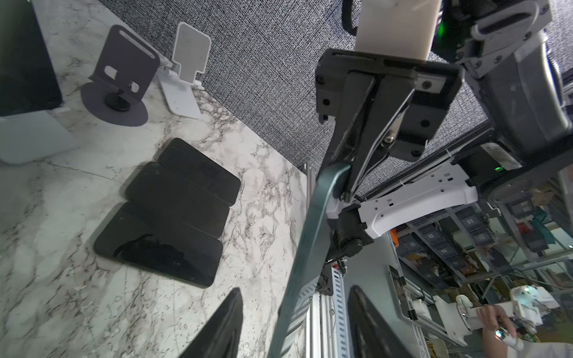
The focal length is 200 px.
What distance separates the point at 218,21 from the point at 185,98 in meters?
0.205

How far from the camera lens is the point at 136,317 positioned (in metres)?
0.222

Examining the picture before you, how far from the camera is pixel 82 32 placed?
0.352m

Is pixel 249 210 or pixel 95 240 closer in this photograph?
pixel 95 240

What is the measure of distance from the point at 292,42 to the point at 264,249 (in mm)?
472

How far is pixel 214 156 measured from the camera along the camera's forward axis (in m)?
0.426

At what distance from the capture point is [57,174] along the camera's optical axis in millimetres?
236

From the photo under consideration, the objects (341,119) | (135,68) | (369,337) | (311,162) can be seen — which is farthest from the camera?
(311,162)

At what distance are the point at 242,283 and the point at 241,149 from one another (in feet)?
0.965

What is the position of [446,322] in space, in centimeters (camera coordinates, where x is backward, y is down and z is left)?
(-80.2, 52.3, -61.0)

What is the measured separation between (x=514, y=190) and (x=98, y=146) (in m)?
0.618

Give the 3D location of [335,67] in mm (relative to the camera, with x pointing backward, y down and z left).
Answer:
(-148, -81, -30)

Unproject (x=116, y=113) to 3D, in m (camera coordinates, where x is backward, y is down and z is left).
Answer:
(-0.321, -0.106, 0.287)

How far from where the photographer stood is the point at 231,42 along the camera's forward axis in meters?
0.510

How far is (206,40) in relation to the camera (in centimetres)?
40.2

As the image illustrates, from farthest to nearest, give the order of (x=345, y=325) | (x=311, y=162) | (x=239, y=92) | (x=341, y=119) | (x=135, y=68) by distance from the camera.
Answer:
(x=311, y=162) > (x=239, y=92) > (x=345, y=325) > (x=135, y=68) > (x=341, y=119)

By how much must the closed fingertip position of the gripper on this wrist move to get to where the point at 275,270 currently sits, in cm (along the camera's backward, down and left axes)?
(-29.7, 10.7, 3.7)

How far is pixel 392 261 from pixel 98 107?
95.7cm

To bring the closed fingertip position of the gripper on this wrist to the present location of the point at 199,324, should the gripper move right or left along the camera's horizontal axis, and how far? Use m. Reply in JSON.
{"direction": "left", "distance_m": 0.124}

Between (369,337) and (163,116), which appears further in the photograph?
(163,116)

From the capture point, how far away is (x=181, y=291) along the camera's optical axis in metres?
0.264

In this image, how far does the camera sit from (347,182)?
0.120m

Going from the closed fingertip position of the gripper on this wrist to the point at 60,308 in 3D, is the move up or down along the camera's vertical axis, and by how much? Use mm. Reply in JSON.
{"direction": "down", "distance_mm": 59}

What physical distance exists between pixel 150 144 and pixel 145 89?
82 millimetres

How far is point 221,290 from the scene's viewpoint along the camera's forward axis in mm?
302

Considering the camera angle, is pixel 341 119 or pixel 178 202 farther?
pixel 178 202

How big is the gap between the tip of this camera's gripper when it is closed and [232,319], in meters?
0.029
